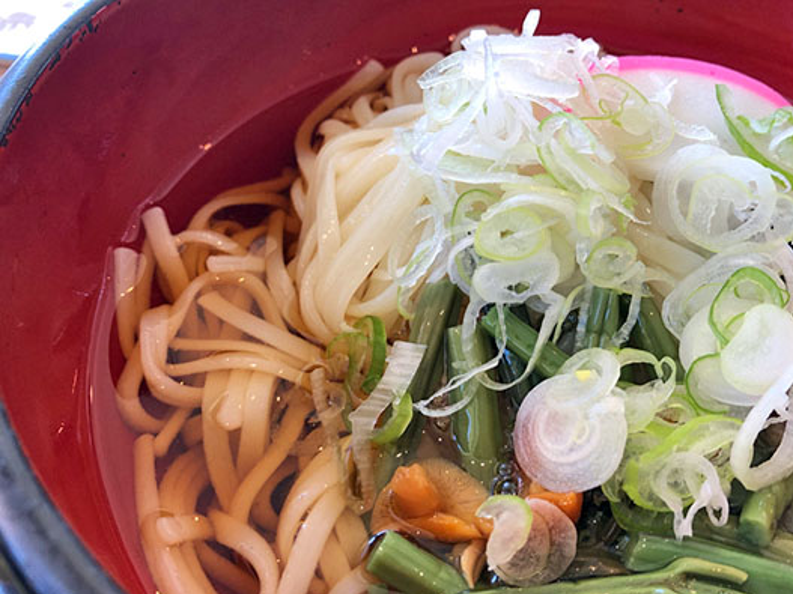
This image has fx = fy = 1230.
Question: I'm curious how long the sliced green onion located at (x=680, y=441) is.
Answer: 0.023 metres

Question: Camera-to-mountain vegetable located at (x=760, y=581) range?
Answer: 0.209 metres

